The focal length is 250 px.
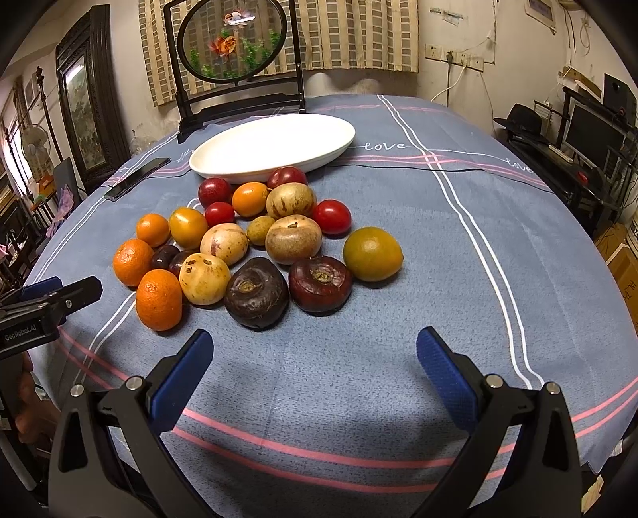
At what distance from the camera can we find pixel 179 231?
0.647ft

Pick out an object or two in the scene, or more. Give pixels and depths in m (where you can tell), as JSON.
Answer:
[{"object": "monitor", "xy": [594, 139]}, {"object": "empty white oval plate", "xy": [275, 144], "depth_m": 0.379}]

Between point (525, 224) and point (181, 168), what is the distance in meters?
0.516

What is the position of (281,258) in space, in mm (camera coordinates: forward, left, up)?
(173, 25, 1)

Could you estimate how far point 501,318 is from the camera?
5.25 inches

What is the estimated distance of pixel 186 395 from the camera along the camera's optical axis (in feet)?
0.244

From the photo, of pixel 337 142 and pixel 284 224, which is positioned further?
pixel 337 142

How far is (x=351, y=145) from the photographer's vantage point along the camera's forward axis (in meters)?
0.353

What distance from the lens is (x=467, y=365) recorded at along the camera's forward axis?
71mm

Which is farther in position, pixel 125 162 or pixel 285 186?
pixel 125 162

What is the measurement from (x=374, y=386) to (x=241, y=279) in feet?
0.347

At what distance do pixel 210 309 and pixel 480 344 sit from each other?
0.188m

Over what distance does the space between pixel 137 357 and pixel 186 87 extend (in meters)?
1.400

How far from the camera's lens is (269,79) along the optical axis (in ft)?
2.955

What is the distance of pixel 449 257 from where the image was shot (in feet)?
0.587

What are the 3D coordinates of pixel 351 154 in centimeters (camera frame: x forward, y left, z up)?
(32.7, -5.1, 15.3)

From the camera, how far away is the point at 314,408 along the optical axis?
11.2 centimetres
